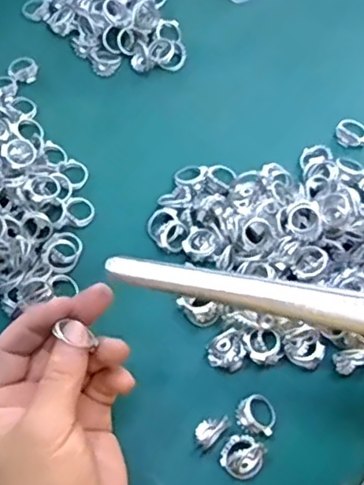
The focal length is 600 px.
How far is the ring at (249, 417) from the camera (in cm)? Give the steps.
Edge pixels: (256, 393), (256, 434)
Actual span ≈ 2.4 cm
Span in pixels = 434 - 393 = 41 px
Distance = focal length * actual span / span in pixels = 600 * 2.4 / 41 = 35.1 cm
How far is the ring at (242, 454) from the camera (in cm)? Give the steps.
Edge pixels: (219, 458), (264, 457)
Actual span ≈ 2.5 cm
Span in pixels = sqrt((264 - 219)^2 + (458 - 457)^2) = 45 px
Distance = focal length * actual span / span in pixels = 600 * 2.5 / 45 = 33.3 cm
